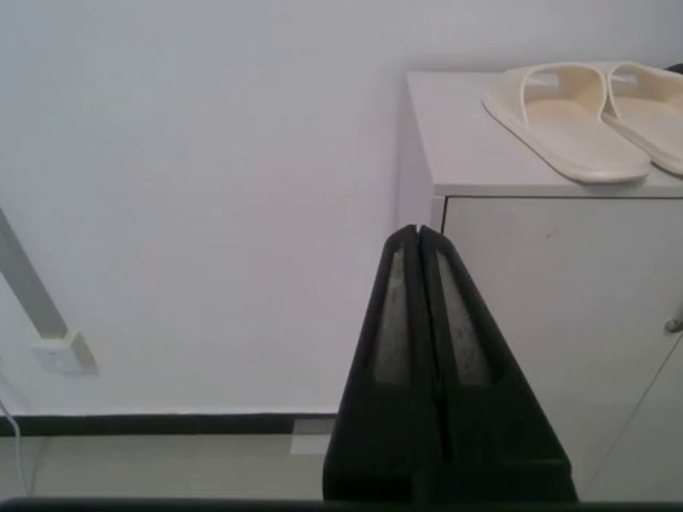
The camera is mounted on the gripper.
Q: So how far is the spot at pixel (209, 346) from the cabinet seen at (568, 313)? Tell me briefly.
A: It comes to 52.1 cm.
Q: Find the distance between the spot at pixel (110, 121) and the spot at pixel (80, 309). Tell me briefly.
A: About 28.7 cm, straight-line.
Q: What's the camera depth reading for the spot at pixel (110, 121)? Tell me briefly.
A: Roughly 50.2 cm.
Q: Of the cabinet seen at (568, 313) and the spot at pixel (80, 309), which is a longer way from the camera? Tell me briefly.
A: The spot at pixel (80, 309), by depth.
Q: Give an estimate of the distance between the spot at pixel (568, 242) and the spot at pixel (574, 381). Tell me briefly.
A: I'd say 15.9 cm.
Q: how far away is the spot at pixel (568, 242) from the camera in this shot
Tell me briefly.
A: Its depth is about 29.5 cm.
